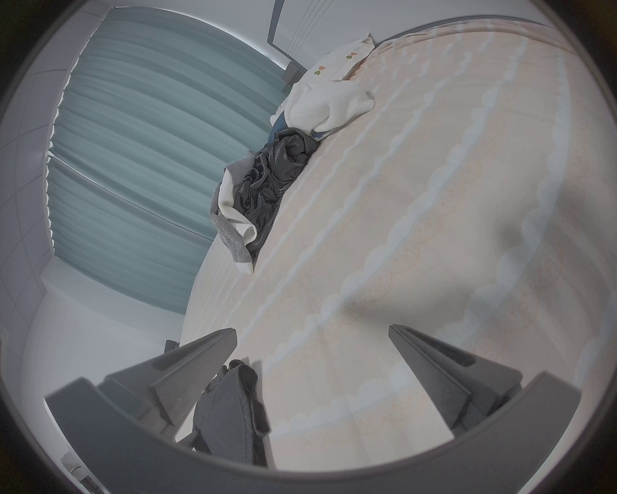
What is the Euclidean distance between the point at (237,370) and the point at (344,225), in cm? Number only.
21.1
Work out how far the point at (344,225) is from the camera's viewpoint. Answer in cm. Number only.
17.2
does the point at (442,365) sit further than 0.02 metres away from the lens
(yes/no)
Yes
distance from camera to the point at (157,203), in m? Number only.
1.228
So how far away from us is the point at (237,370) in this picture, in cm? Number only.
16.5
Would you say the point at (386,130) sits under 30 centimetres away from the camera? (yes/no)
Yes
